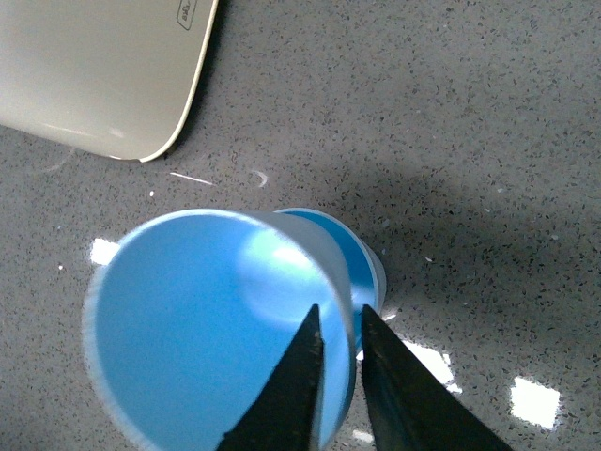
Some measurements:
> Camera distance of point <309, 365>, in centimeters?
around 7.5 cm
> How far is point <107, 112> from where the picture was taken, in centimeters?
around 23.8 cm
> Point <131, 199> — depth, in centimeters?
around 31.7 cm
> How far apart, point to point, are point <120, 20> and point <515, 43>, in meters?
around 0.231 m
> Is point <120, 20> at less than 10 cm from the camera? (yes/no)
no
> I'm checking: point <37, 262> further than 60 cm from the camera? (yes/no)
no
